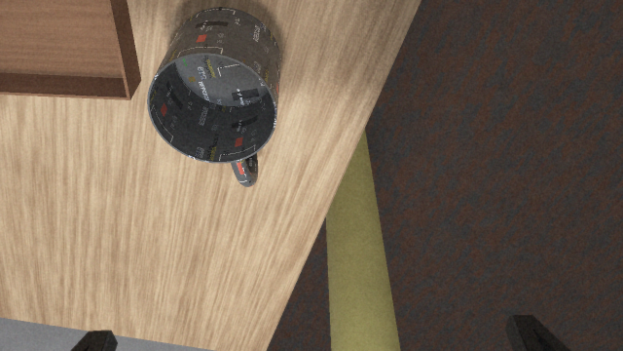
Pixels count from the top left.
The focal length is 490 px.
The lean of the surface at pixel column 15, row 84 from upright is 0°.
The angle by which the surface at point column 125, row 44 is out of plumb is 0°.
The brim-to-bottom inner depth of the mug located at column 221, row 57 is 0.06 meters.
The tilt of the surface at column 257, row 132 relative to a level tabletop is 90°.
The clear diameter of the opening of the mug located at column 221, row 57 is 0.07 meters.
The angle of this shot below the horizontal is 51°.
